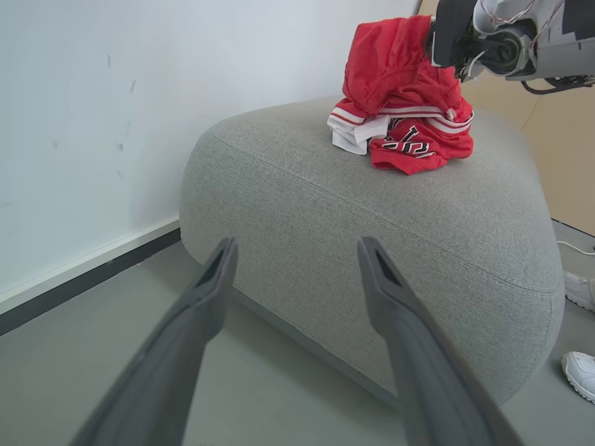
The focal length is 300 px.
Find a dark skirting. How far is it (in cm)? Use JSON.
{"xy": [23, 309], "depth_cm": 44.9}
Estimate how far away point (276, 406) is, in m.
0.462
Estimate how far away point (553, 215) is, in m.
1.326
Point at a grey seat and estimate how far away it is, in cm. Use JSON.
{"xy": [394, 217], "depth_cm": 35.1}
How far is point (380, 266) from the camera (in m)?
0.109
